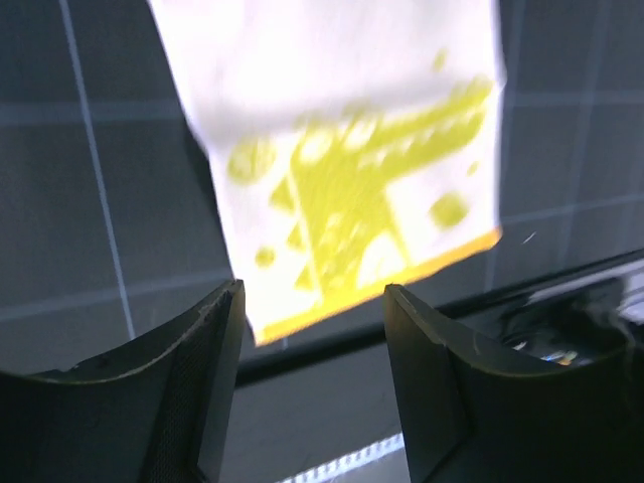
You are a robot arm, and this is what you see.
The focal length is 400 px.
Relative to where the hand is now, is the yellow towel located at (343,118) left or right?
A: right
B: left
A
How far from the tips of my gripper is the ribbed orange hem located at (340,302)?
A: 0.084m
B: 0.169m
B
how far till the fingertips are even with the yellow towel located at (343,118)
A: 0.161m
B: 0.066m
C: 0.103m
A
